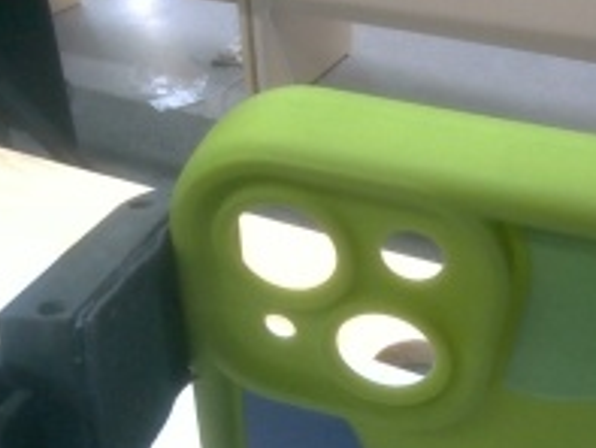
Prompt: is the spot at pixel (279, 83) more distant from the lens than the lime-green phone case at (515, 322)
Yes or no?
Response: yes

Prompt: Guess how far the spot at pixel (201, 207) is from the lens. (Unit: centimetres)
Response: 8.1 centimetres

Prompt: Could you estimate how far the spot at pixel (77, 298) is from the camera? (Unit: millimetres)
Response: 73 millimetres

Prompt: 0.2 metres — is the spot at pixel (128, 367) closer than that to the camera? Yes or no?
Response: yes

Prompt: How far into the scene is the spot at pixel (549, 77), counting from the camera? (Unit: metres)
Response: 2.026 metres

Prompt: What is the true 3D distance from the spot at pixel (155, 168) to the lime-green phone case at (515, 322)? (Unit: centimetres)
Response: 165.4 centimetres

